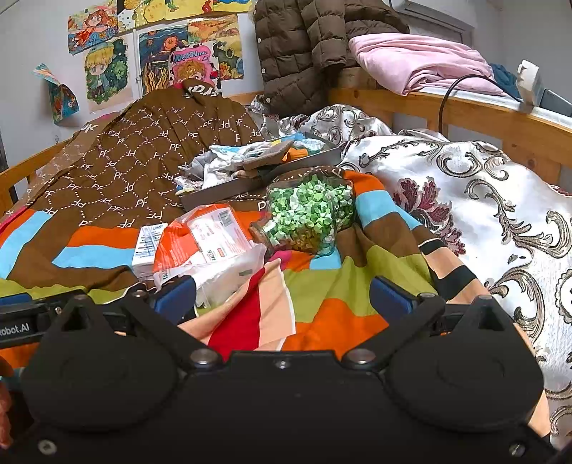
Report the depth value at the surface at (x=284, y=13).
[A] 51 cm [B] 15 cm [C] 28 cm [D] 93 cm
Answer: [D]
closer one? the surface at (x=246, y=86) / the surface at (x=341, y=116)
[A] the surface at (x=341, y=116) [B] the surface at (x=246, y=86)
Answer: [A]
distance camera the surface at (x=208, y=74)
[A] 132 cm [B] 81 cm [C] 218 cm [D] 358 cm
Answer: [A]
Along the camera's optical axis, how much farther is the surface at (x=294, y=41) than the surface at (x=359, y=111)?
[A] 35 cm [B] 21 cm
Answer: [B]
